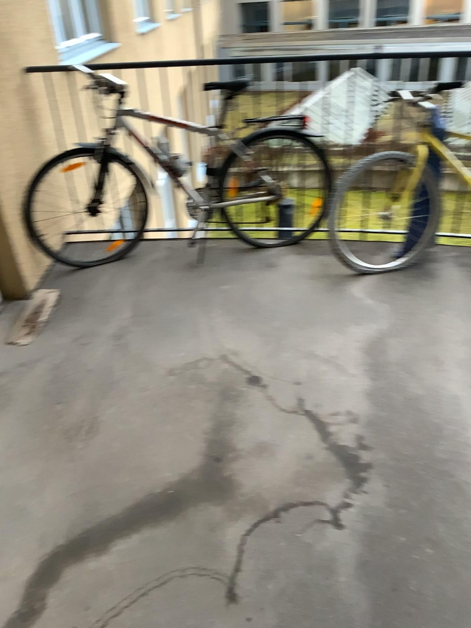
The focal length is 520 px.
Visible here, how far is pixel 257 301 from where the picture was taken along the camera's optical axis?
2613 millimetres

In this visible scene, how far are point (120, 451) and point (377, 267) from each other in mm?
1705

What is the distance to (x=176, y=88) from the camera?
2961 millimetres

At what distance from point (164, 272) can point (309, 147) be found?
1081 millimetres

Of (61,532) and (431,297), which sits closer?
(61,532)

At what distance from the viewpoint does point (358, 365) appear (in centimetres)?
214

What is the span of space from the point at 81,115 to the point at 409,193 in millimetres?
2156

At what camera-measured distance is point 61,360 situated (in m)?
2.29

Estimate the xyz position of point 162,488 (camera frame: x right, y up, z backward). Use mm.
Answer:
(-233, -581, -1670)

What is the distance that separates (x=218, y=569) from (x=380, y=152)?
2.08 metres

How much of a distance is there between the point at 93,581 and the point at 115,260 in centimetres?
201

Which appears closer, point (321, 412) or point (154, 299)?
point (321, 412)

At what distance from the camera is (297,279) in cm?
279

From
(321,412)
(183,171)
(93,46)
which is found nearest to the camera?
(321,412)

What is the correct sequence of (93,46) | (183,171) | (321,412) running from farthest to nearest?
1. (93,46)
2. (183,171)
3. (321,412)

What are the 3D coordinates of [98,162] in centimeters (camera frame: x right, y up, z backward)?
(-74, 79, -284)

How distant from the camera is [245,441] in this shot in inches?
71.7

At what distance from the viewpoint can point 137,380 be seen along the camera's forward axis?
214 cm

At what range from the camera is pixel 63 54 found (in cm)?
322

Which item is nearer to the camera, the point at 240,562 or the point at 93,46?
the point at 240,562

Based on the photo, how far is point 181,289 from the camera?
2.76 meters

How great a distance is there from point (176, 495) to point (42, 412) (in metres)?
0.71

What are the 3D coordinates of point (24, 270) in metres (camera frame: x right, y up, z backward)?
(-1.10, 0.20, -2.73)
